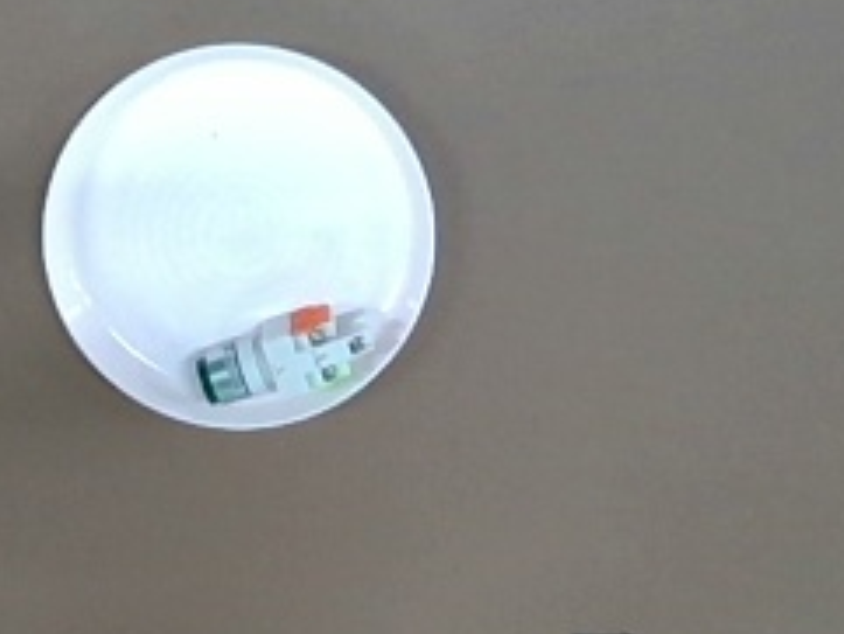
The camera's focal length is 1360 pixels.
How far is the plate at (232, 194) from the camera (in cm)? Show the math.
Real size ≈ 18.4 cm
Opposite edges: (43, 238), (432, 238)
Size in the image = 432 − 43 = 389 px
Distance = focal length × real size / size in the image = 1360 × 18.4 / 389 = 64.3 cm
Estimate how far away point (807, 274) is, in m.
0.652
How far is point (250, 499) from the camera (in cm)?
67.7
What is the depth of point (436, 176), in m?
0.651
